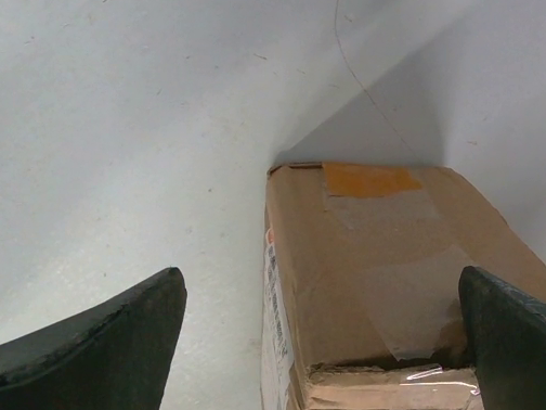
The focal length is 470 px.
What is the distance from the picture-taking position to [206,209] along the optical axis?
0.766 ft

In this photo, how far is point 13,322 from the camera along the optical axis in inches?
10.07

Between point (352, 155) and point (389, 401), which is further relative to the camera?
point (352, 155)

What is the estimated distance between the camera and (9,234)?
0.23 meters

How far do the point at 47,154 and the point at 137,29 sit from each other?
0.07 metres

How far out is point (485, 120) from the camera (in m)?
0.23

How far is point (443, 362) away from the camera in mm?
131

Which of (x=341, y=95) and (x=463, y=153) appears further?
(x=463, y=153)

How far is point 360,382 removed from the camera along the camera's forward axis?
0.424 ft

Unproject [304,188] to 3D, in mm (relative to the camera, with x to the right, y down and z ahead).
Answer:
(15, -8, 213)

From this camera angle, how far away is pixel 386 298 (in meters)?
0.15

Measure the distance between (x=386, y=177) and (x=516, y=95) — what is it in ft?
0.26

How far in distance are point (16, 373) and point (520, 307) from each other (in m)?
0.10

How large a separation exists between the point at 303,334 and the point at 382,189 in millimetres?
99

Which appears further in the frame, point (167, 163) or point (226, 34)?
point (167, 163)

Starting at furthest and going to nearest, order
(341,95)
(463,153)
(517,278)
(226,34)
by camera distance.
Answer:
(463,153) > (341,95) > (226,34) > (517,278)

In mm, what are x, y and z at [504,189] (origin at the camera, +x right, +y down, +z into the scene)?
(133, -9, 254)

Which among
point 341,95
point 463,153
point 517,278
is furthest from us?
point 463,153

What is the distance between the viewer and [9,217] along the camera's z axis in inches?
8.69

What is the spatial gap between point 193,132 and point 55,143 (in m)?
0.06

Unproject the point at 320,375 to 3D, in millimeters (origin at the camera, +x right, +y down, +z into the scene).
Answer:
(14, 49, 130)

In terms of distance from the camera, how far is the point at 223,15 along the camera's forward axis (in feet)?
0.60

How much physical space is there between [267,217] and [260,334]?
9.7 cm
